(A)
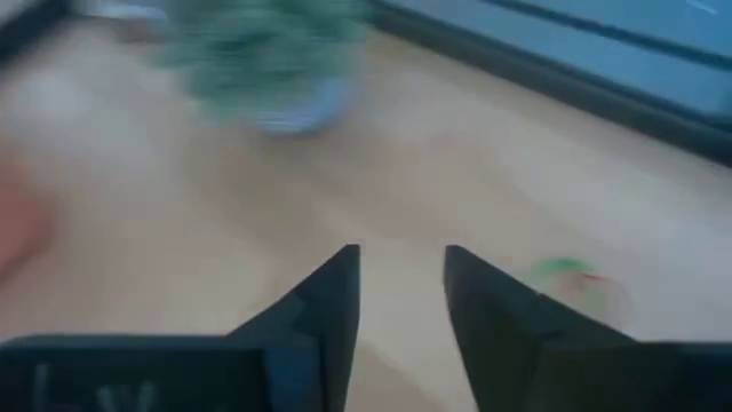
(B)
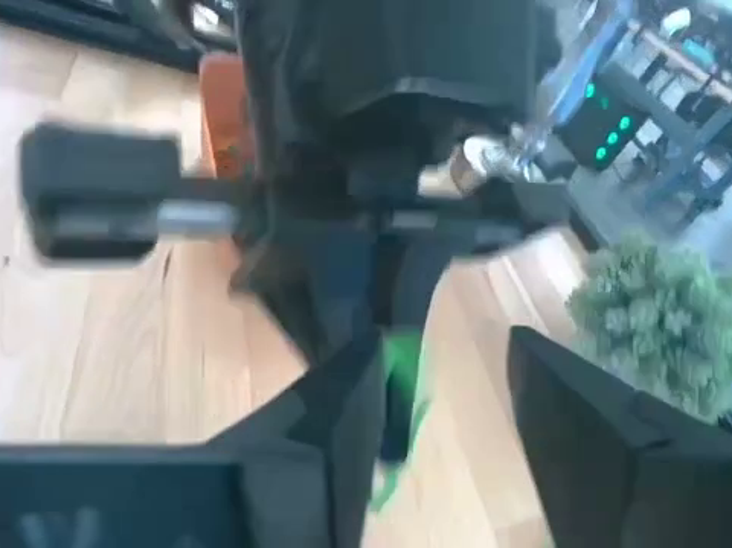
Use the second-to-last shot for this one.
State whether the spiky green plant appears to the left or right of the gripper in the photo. left
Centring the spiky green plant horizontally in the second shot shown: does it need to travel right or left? left
